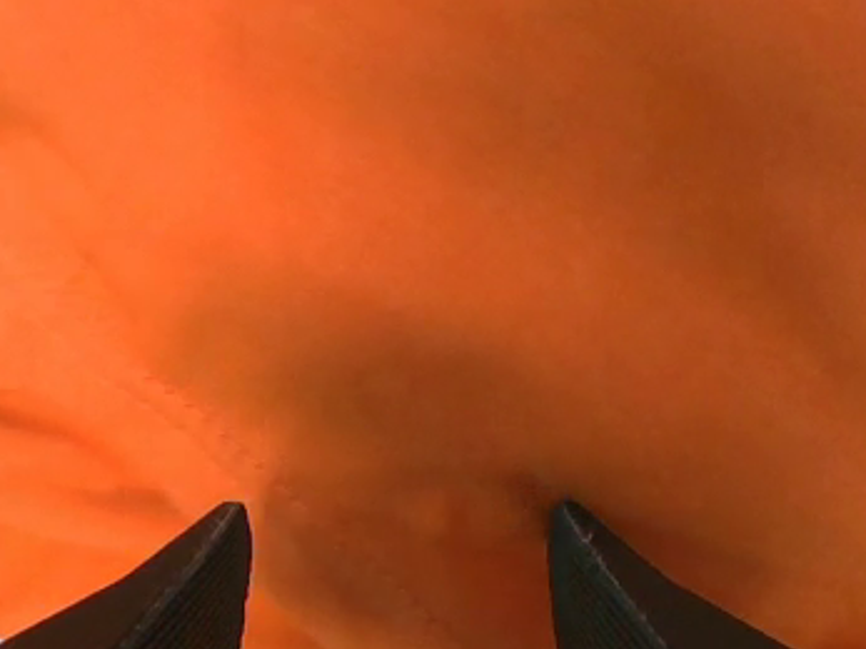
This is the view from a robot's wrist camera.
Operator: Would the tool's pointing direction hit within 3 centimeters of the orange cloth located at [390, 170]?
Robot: No.
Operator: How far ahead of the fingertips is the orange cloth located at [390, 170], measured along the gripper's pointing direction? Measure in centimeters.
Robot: 3.1 centimeters.
